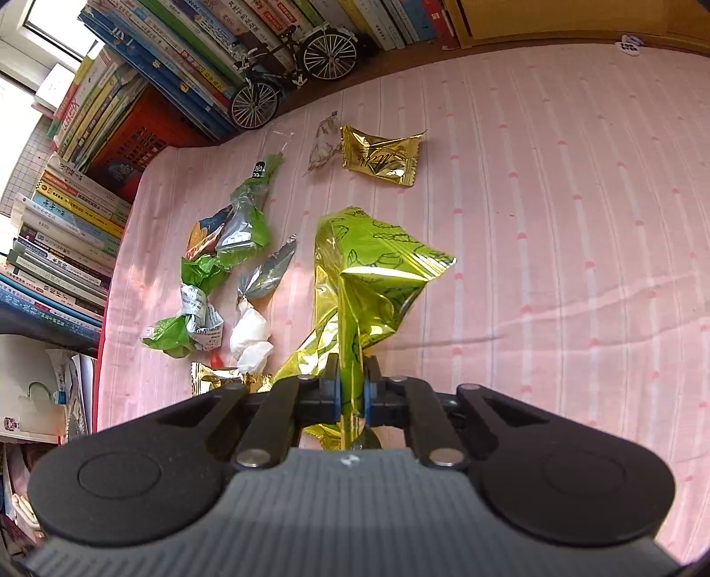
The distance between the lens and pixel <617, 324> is 14.9 cm.
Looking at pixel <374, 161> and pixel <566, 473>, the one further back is pixel <374, 161>.
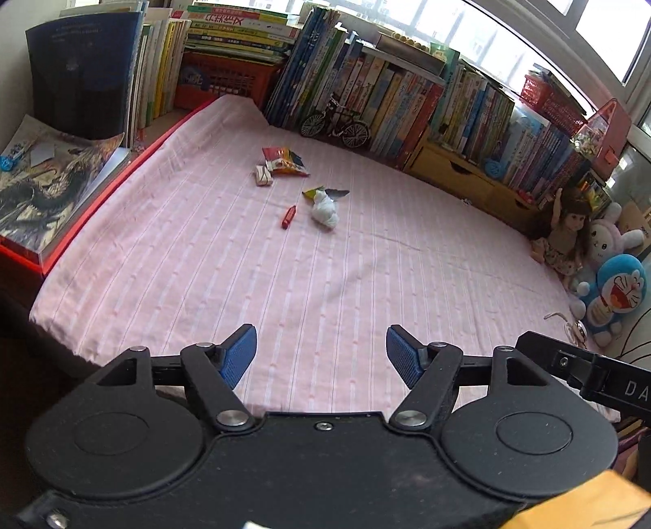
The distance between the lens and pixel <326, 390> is 29.1 cm.
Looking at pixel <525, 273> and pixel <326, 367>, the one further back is pixel <525, 273>.
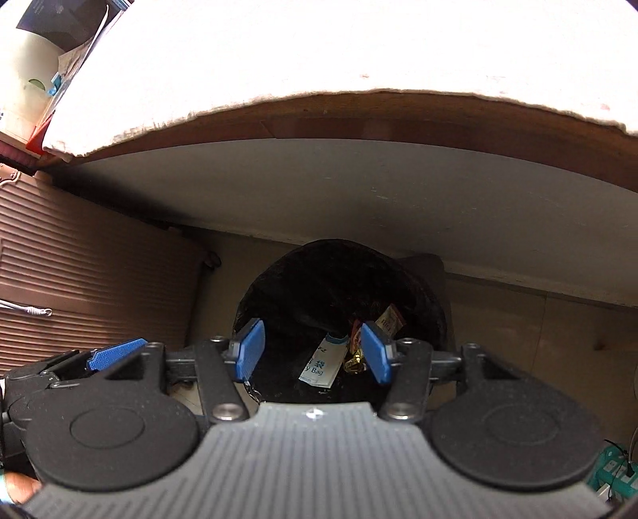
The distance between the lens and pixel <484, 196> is 26.8 cm.
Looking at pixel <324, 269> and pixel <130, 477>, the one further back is pixel <324, 269>.
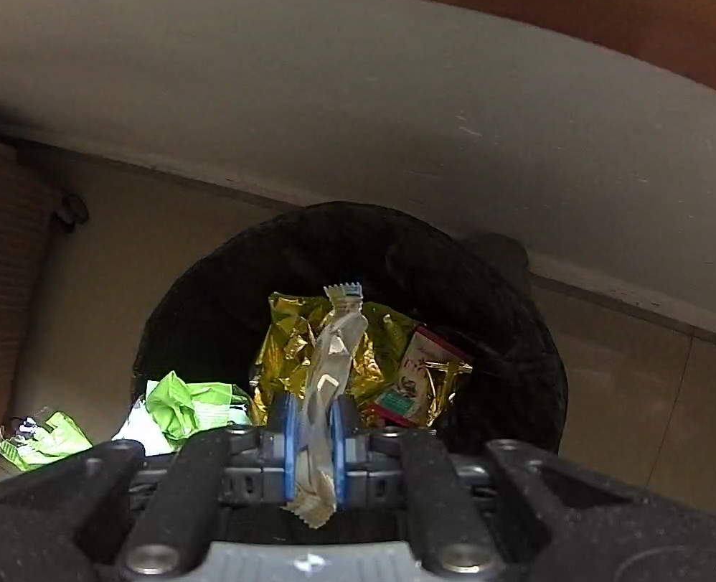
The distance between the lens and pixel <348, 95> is 31.2 cm.
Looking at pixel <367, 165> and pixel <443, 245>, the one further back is pixel <367, 165>.
